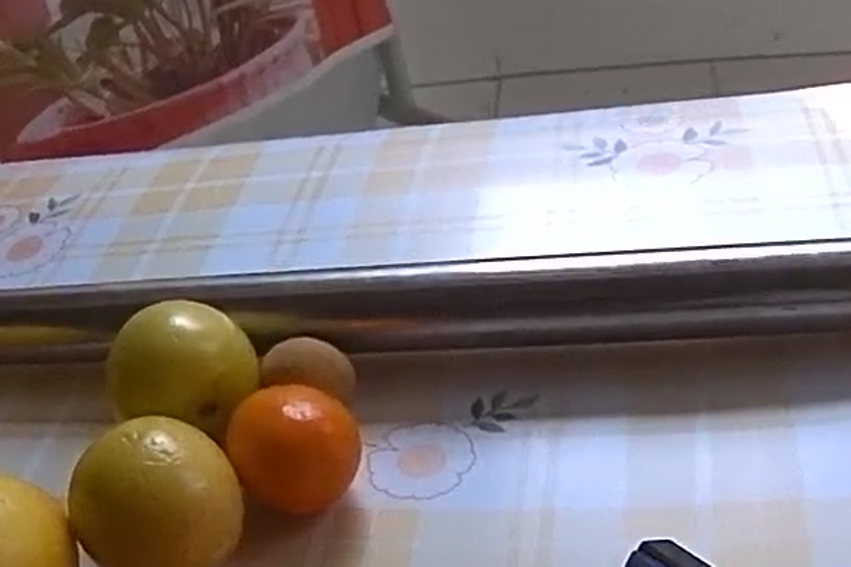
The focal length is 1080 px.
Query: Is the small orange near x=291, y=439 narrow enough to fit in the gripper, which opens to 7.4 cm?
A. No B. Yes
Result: B.
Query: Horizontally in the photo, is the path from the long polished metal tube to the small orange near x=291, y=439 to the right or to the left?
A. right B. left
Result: B.
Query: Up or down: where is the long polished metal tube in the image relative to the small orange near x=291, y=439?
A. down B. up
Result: B.
